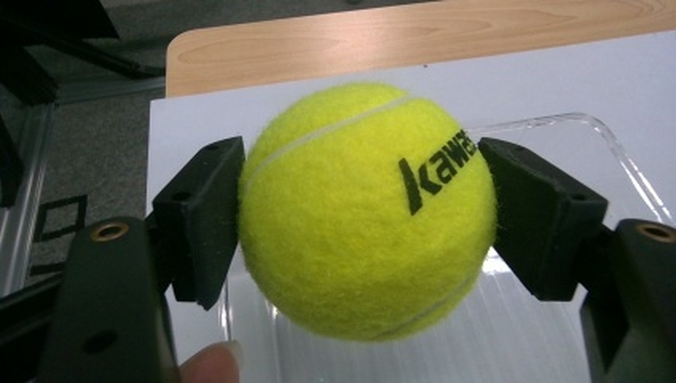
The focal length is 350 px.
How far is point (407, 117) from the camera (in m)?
0.084
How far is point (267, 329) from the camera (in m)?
0.175
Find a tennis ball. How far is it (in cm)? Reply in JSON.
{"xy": [367, 193], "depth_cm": 7.6}
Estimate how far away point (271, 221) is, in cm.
8.4
